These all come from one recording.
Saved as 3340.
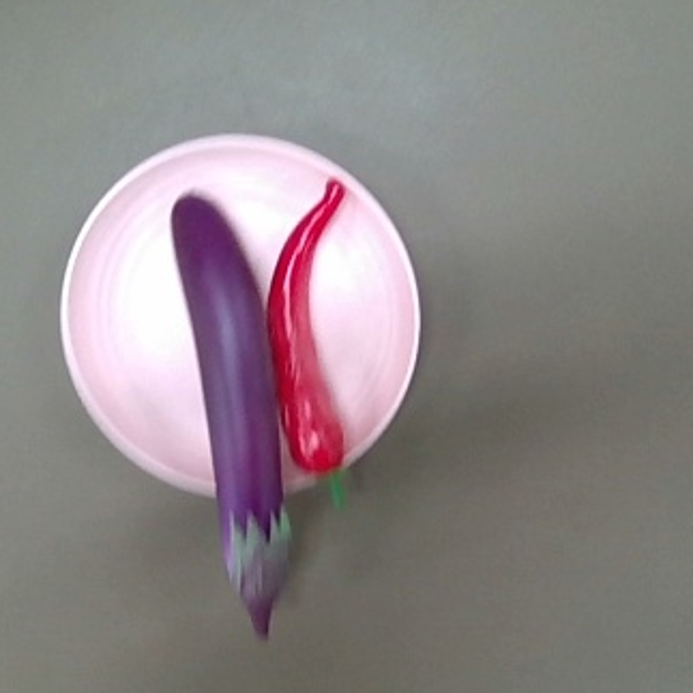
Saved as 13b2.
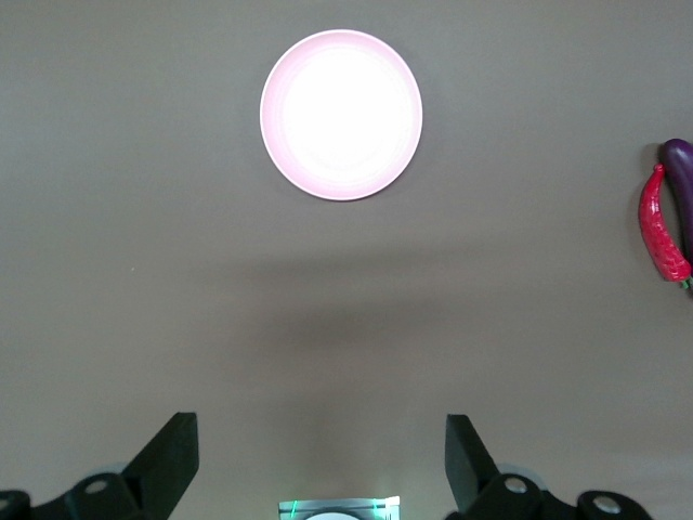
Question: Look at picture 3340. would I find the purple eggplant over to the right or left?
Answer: left

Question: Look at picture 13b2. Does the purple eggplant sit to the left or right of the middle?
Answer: right

